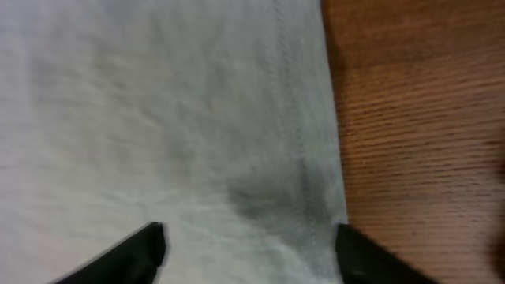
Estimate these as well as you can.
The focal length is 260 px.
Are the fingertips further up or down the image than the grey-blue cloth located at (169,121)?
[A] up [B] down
[B] down
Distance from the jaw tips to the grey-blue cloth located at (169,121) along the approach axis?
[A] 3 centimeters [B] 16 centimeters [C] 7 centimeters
[A] 3 centimeters
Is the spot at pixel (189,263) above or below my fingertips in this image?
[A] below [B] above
[A] below
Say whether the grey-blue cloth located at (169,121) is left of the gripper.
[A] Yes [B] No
[A] Yes
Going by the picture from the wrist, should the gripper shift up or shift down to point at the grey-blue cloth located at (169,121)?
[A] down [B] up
[B] up
